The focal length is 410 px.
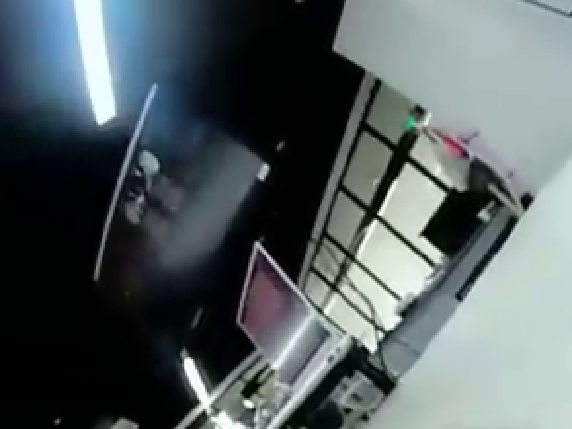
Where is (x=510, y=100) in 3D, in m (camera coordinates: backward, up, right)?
(-2.453, 0.845, 1.473)

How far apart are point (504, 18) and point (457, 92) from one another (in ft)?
2.179

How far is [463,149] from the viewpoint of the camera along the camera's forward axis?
2643mm

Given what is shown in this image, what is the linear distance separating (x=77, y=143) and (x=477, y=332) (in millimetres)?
2409

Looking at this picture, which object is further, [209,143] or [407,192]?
[407,192]

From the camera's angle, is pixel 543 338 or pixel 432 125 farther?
pixel 432 125

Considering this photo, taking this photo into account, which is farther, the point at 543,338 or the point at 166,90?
the point at 166,90

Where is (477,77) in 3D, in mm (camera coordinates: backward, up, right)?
(-2551, 1011, 1270)

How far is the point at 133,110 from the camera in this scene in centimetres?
243.2

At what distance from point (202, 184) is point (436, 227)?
356.6cm

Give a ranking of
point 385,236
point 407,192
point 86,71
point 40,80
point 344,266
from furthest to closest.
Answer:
point 344,266, point 385,236, point 407,192, point 40,80, point 86,71

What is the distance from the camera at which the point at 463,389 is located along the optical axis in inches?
13.81

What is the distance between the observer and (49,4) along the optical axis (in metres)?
1.588

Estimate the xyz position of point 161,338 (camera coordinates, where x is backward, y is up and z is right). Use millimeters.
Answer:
(-984, -301, -323)

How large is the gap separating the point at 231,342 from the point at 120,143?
3.578 m

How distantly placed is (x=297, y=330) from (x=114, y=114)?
159.5 centimetres

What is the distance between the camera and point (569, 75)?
83.52 inches

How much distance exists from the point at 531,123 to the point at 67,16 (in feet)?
9.264

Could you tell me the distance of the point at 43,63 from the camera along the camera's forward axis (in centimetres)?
177.7

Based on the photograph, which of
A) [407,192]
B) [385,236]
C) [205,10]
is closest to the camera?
[205,10]

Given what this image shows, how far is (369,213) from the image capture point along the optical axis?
4903mm

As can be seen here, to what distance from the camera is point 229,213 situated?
2.645 ft

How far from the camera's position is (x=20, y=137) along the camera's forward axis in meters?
1.948
